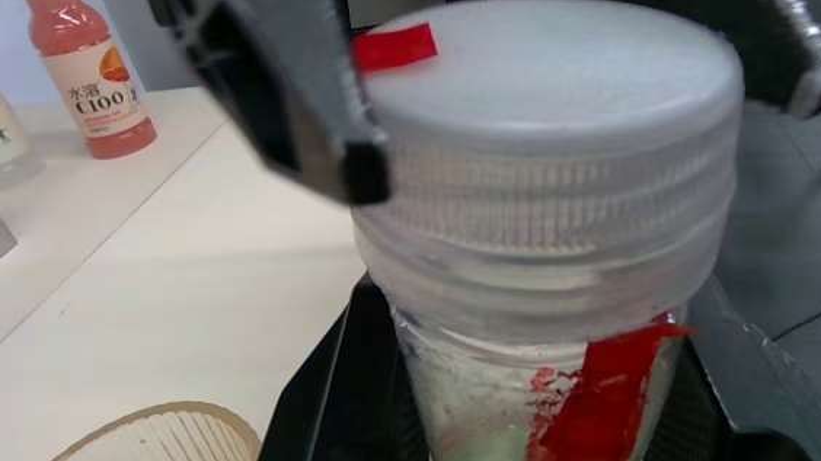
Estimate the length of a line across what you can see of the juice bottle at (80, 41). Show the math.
Actual span ≈ 6.0 cm
Opposite edges: (44, 61), (107, 28)
Span in the image = √((107 - 44)² + (61 - 28)²) = 71 px
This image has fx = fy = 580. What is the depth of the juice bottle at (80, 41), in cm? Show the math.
Depth = focal length · actual span / span in the image = 580 · 6.0 / 71 = 49.0 cm
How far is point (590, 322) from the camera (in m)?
0.05
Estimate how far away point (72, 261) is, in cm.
40.5
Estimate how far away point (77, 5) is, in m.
0.51
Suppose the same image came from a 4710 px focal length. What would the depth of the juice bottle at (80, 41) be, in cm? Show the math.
Depth = focal length · actual span / span in the image = 4710 · 6.0 / 71 = 398.0 cm
